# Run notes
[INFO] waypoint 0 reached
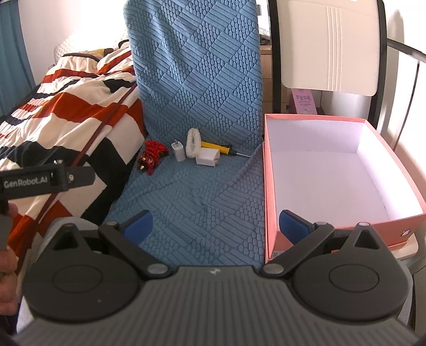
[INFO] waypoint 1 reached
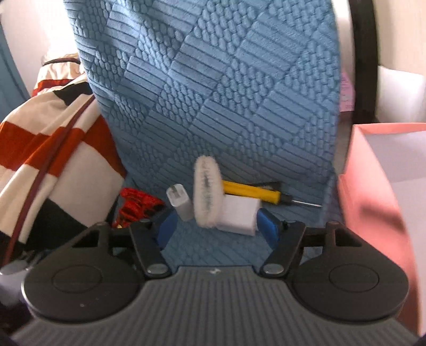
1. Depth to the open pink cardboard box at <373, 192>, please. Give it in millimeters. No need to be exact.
160
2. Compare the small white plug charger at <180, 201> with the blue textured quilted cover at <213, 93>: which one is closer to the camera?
blue textured quilted cover
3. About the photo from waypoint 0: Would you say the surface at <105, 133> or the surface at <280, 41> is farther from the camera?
surface at <105, 133>
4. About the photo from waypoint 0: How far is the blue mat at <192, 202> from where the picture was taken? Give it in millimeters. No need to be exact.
464
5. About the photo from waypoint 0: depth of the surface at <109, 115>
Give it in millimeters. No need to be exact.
504
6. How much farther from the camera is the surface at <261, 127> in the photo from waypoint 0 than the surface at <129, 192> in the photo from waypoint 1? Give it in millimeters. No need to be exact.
245
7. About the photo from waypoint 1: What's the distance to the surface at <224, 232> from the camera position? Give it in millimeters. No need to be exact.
292
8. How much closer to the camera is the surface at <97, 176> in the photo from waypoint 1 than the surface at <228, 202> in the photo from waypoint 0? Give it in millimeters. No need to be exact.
155
